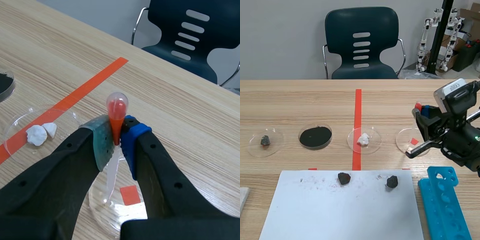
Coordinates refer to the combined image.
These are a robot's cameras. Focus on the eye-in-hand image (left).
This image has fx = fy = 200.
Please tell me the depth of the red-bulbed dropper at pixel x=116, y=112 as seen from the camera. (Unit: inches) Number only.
3.9
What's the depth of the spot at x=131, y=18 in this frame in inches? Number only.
39.1
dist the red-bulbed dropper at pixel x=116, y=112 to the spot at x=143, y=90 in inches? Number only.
9.9
